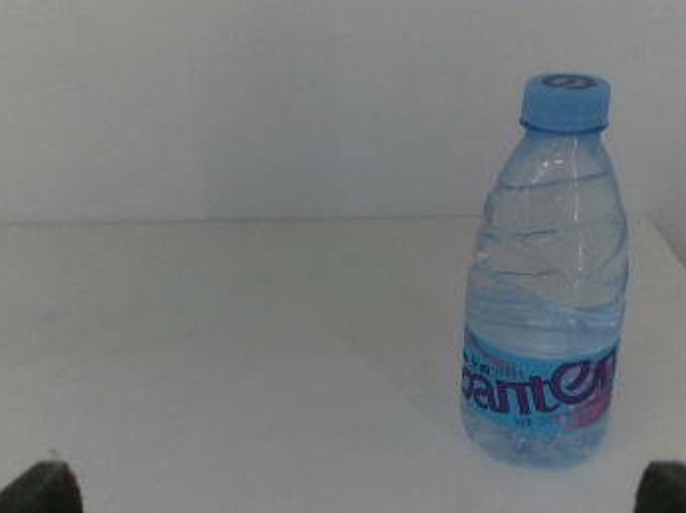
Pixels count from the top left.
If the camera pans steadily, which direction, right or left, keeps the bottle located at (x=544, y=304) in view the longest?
Right.

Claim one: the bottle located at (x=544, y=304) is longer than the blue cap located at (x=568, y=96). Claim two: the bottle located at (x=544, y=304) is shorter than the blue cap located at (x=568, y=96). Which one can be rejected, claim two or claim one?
Claim two.

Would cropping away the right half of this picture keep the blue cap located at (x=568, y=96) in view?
No.

